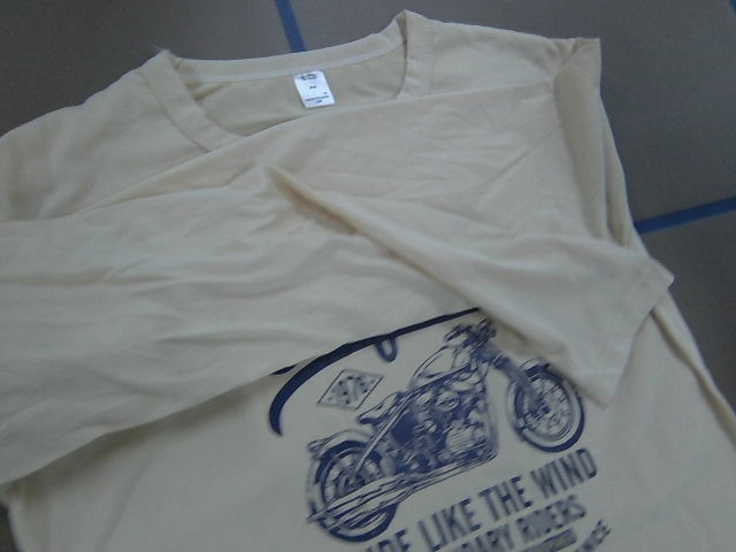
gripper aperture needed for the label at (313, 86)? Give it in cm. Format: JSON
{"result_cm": 2.0}
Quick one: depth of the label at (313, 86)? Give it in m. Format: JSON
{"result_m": 0.364}
